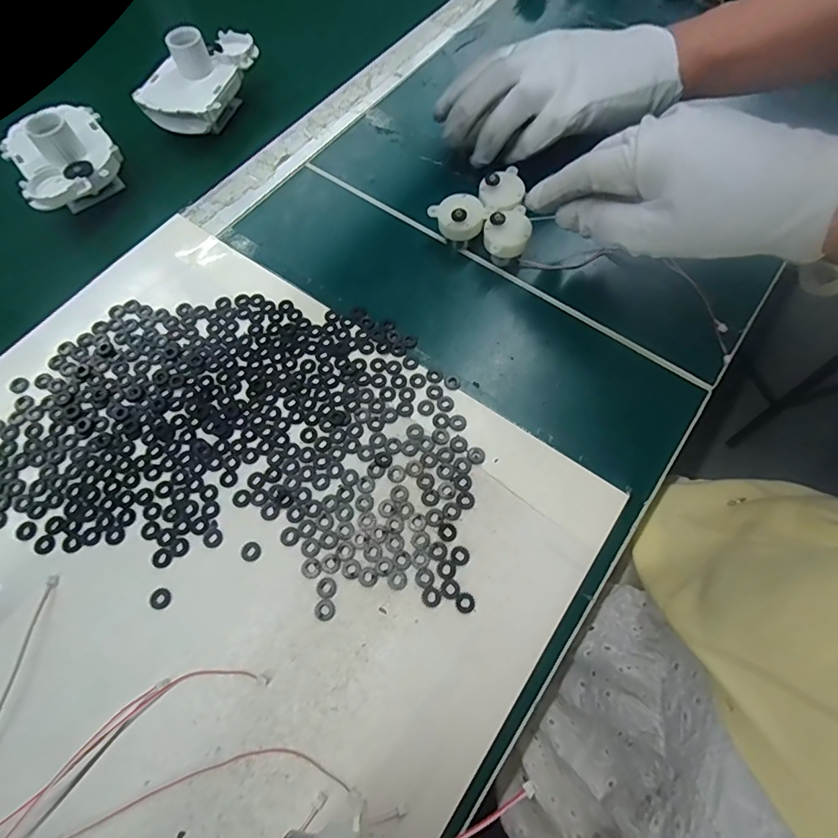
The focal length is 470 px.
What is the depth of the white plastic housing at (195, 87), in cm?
39.4
